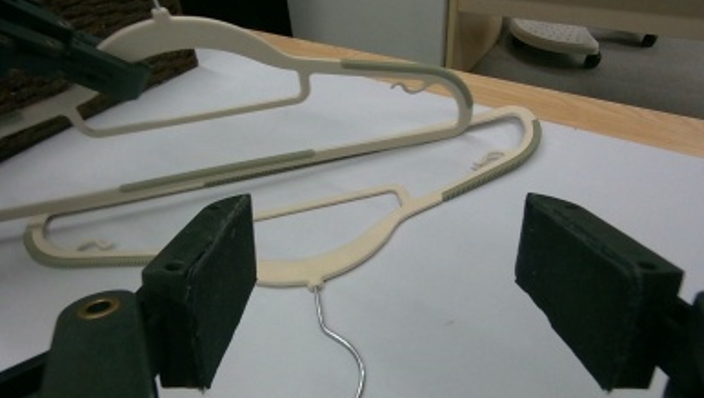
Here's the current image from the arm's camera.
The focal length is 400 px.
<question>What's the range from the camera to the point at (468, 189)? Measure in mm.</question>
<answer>Around 287 millimeters.</answer>
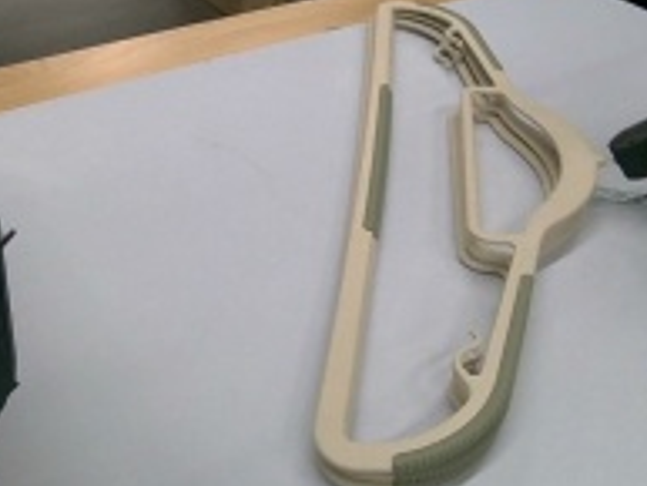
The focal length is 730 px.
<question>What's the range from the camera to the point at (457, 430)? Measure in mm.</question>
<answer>Around 283 millimeters.</answer>
